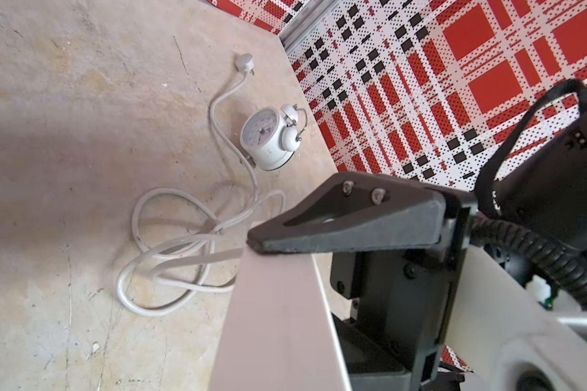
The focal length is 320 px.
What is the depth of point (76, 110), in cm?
34.3
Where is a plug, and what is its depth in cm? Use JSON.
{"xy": [243, 61], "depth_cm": 59.1}
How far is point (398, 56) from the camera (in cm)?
72.0
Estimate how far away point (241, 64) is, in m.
0.589
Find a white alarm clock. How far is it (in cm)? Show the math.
Position in the image: (272, 138)
Endpoints: (251, 156), (299, 108)
Size in pixels = √((299 - 251)² + (156 - 108)²) = 68 px
True size ≈ 10.2 cm
Distance = focal length × true size / size in pixels = 320 × 10.2 / 68 = 48.0 cm
